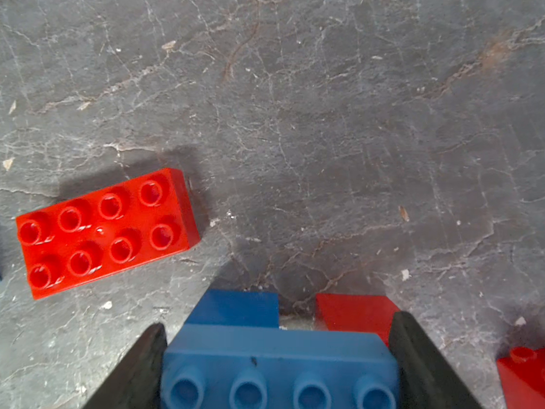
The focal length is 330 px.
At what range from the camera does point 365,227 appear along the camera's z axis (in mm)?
148

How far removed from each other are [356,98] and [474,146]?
5.7 cm

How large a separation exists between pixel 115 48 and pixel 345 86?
109 mm

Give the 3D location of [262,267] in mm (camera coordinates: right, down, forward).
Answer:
(-4, 25, 149)

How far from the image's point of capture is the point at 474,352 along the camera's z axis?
150 mm

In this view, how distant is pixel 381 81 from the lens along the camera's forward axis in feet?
0.477

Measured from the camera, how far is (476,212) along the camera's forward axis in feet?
0.484

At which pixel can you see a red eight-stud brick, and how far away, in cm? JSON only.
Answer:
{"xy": [108, 229], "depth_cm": 13.1}

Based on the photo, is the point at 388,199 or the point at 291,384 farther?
the point at 388,199

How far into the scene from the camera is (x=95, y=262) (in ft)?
0.423

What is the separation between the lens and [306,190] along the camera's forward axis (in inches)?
5.81

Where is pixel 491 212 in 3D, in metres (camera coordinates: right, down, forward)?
(0.099, 0.003, 0.147)

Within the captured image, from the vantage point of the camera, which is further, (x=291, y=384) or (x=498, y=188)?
(x=498, y=188)

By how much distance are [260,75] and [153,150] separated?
0.193 feet

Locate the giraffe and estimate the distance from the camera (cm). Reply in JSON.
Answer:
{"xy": [278, 380], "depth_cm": 8.6}

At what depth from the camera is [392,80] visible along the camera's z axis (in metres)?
0.145

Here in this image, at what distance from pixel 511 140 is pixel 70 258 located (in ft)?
0.631

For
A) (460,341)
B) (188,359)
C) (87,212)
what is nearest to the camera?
(188,359)

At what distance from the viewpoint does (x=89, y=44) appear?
0.146 metres
